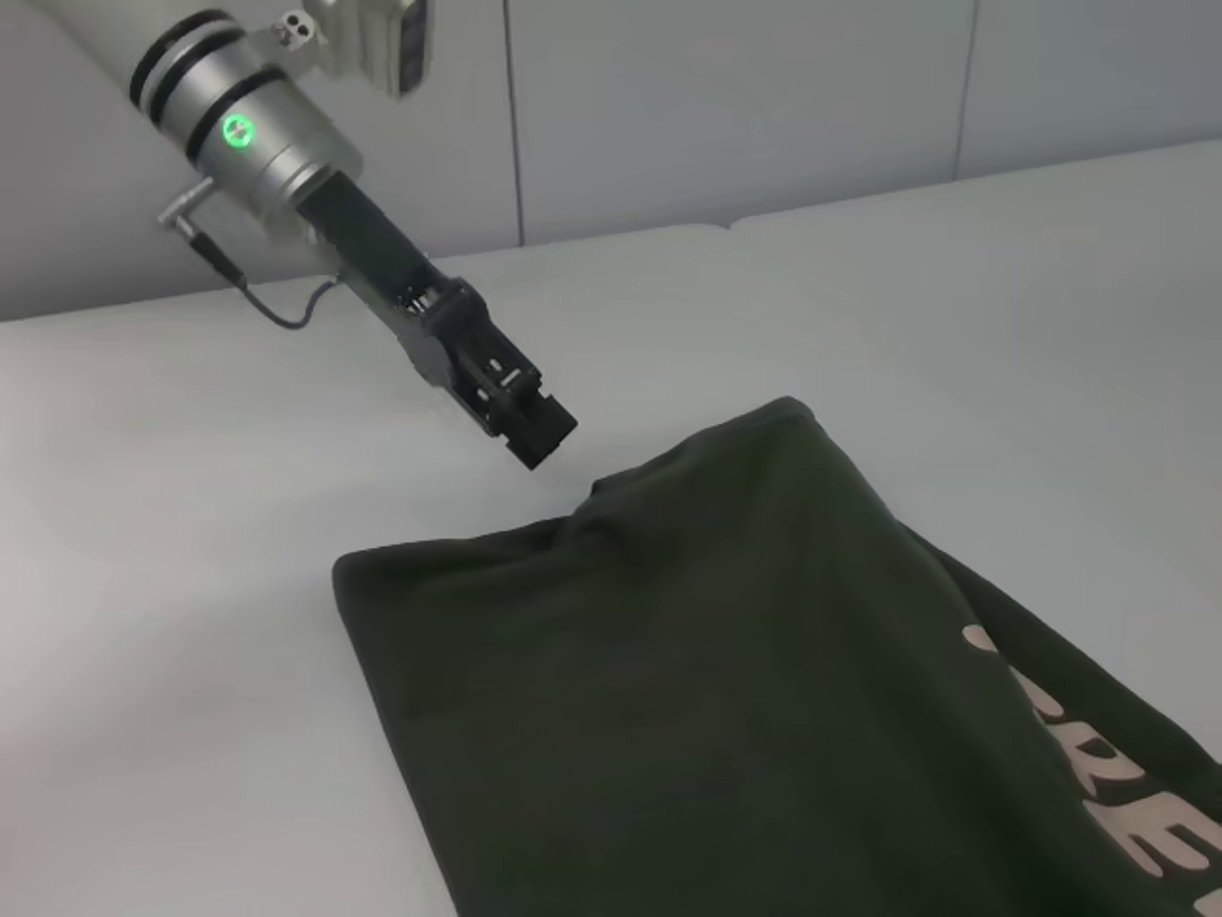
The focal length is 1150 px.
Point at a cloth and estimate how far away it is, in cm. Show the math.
Location: (715, 692)
Opposite edges: (359, 658), (1085, 658)
Span in pixels = 1085 - 359 = 726 px
Physical span ≈ 29.3 cm
Distance = focal length · physical span / span in pixels = 1150 · 29.3 / 726 = 46.4 cm
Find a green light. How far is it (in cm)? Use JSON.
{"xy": [239, 128], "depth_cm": 45.3}
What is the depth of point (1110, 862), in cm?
37.7
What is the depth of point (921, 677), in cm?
46.0
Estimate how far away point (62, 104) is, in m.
0.756
